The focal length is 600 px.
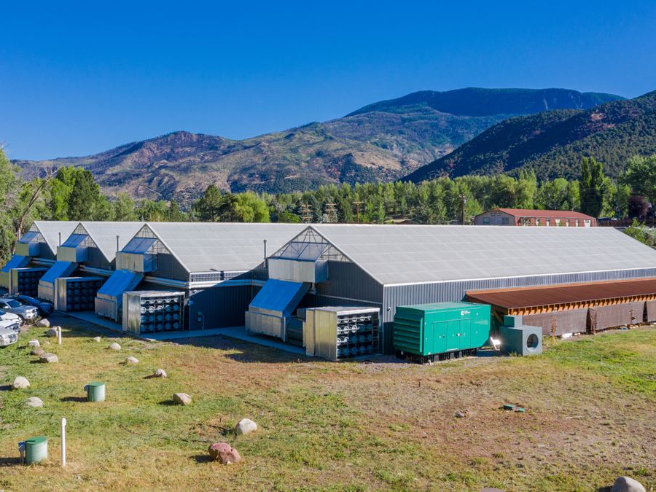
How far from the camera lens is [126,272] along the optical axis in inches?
1531

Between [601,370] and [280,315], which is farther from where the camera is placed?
[280,315]

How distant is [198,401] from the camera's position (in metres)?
19.8

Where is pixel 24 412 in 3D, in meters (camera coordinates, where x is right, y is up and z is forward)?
(-9.43, -5.19, 18.25)

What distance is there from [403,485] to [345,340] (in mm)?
13732

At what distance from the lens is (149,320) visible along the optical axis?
33.2m

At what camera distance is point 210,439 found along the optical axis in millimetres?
16276

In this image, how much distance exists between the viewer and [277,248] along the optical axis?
42121 millimetres

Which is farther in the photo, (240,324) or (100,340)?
(240,324)

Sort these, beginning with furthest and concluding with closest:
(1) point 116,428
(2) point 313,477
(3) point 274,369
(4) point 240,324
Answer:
(4) point 240,324, (3) point 274,369, (1) point 116,428, (2) point 313,477

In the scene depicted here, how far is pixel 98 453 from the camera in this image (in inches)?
589

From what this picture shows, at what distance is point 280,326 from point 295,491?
58.2ft

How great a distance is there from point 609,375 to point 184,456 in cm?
1717

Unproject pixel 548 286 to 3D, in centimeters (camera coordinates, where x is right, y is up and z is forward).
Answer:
(1308, -244, 3657)

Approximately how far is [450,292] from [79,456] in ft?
69.3

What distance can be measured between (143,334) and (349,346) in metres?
12.6

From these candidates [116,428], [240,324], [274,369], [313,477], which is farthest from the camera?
[240,324]

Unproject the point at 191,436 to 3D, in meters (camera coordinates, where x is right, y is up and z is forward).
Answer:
(-3.77, -5.26, 16.42)

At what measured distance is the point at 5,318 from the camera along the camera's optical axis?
31364 millimetres

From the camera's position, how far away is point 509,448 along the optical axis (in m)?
15.9

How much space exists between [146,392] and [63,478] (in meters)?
7.73

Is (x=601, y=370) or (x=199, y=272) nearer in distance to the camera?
(x=601, y=370)

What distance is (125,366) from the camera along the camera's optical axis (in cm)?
2509
